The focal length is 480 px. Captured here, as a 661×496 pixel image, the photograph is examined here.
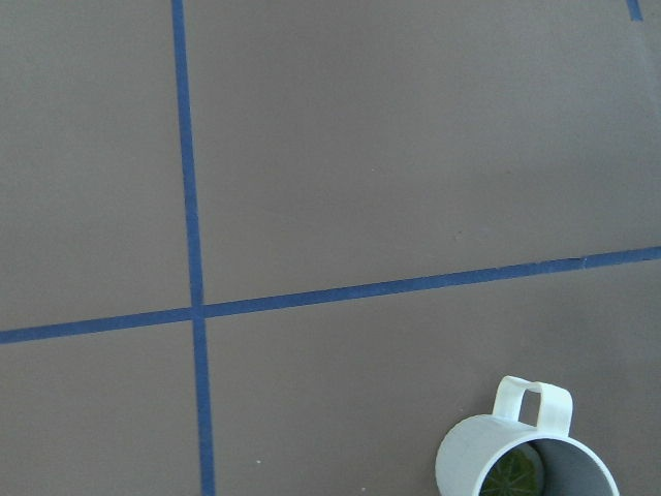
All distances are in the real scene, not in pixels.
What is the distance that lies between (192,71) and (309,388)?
29.1 cm

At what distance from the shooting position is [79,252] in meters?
0.395

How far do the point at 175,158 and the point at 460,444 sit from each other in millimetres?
320

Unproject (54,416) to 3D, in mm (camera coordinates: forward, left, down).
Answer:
(370, 214, 129)

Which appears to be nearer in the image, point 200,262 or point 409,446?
point 409,446

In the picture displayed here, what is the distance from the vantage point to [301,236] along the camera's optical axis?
0.397 meters

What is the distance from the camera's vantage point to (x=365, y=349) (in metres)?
0.380

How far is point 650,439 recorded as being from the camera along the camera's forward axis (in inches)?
14.40

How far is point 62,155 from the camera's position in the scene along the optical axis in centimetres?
41.0

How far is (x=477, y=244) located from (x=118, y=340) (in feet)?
0.985

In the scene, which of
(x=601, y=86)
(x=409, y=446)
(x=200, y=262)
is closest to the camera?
(x=409, y=446)

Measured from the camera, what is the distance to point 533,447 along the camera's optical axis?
1.163ft

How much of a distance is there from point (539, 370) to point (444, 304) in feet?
0.292

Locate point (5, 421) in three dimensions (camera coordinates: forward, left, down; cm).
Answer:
(37.0, 25.2, 13.3)

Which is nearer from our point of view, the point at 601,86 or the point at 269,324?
the point at 269,324

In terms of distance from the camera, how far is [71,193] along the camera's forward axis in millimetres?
404

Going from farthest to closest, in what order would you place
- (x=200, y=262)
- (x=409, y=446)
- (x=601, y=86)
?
1. (x=601, y=86)
2. (x=200, y=262)
3. (x=409, y=446)

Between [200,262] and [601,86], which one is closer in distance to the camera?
[200,262]

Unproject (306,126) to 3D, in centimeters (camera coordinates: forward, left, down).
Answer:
(41.5, 2.1, -10.7)

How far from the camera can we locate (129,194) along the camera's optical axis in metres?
0.404

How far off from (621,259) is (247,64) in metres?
0.358

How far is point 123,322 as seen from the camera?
0.384 m

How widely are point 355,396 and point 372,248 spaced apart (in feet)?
0.387
